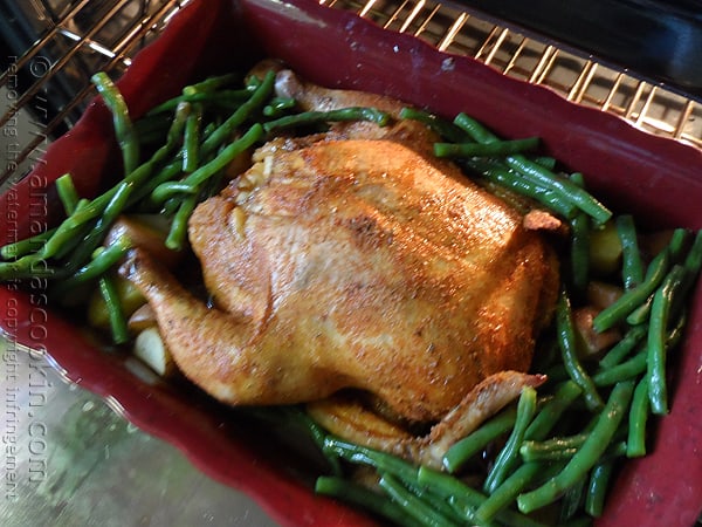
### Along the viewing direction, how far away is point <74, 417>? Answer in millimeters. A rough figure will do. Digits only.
641

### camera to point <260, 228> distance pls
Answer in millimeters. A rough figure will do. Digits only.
557

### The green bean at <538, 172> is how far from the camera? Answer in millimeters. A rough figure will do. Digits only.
586

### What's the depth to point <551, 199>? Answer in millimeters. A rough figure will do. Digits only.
582

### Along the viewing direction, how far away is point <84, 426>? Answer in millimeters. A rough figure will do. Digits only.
637

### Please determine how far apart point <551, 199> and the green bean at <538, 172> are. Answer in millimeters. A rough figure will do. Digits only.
17

